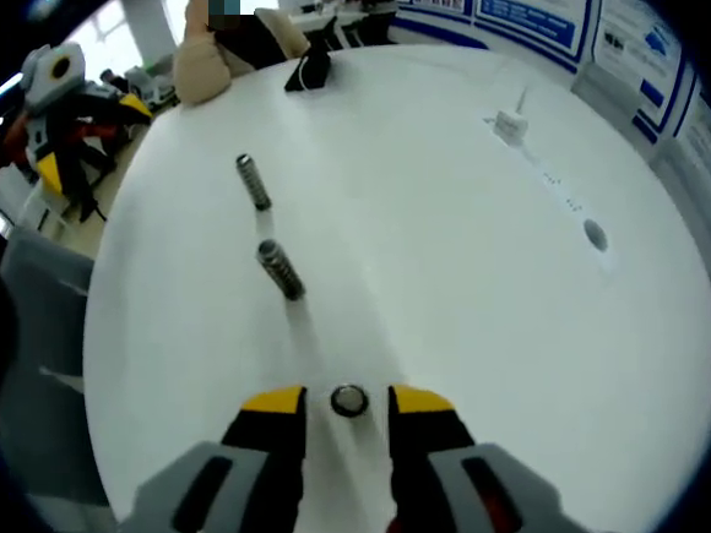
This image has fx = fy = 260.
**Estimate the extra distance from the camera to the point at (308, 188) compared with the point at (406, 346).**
2.9 inches

